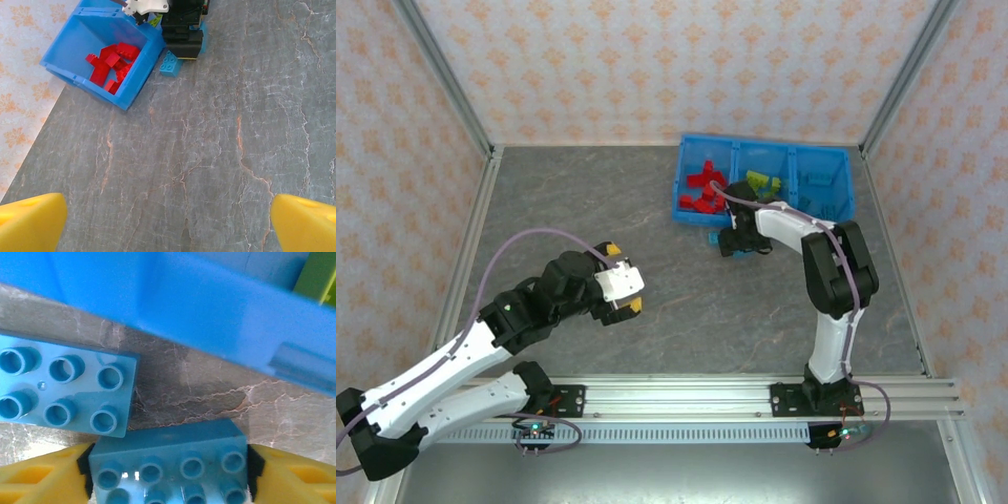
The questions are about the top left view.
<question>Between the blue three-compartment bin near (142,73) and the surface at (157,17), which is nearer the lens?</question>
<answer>the blue three-compartment bin near (142,73)</answer>
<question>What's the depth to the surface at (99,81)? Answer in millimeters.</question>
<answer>496 mm</answer>
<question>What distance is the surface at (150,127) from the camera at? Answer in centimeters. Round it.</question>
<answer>39 cm</answer>
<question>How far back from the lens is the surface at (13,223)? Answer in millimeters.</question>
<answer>65 mm</answer>
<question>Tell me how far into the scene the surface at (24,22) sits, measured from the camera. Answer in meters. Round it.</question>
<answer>0.52 m</answer>
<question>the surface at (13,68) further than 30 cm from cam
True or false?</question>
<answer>true</answer>
